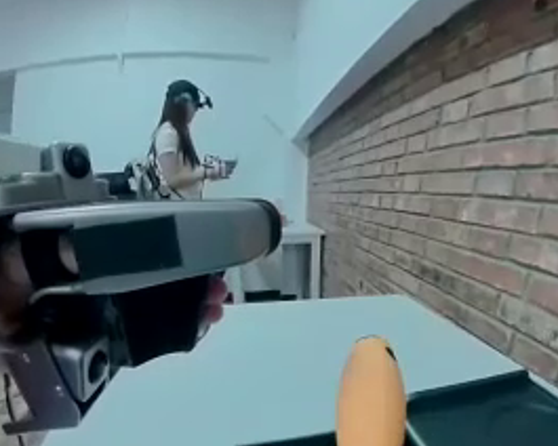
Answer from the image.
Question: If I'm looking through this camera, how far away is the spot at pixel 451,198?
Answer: roughly 27.4 inches

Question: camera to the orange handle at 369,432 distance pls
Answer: roughly 3.7 inches

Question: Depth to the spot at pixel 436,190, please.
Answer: roughly 30.1 inches

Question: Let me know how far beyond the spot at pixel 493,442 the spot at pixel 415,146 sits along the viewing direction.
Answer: roughly 29.6 inches

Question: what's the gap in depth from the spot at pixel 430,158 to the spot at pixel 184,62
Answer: roughly 74.3 inches

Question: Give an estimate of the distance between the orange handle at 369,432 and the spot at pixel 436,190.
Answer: roughly 30.9 inches

